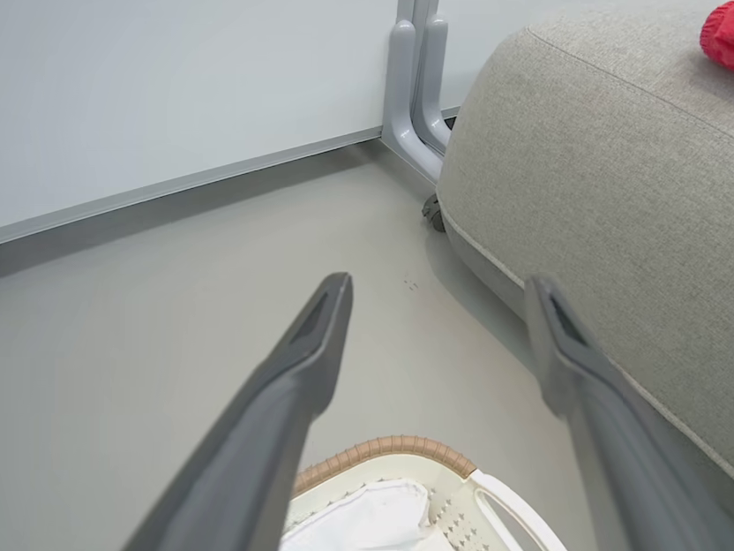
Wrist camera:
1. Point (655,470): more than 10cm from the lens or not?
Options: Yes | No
No
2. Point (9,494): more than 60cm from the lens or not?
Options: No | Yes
No
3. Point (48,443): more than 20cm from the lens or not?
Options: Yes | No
Yes
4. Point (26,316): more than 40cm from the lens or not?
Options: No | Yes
Yes
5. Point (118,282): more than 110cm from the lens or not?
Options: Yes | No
No
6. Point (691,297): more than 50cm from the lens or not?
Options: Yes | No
No
